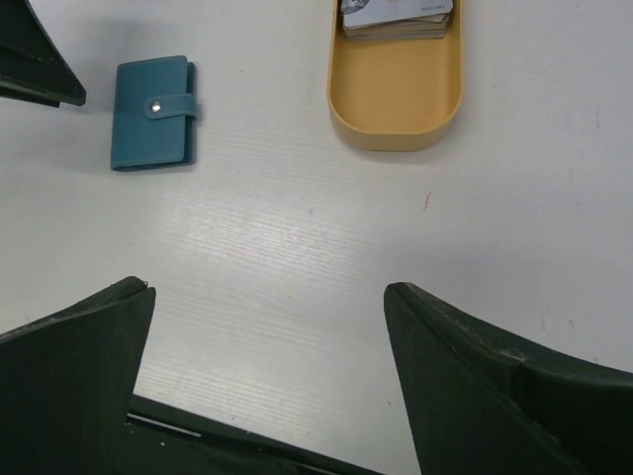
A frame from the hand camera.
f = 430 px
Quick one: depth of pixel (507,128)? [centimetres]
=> 36.4
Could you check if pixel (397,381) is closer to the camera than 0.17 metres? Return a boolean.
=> false
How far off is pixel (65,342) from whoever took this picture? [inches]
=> 3.3
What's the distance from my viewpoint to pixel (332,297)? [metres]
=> 0.349
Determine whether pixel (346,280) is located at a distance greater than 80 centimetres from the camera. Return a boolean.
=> false
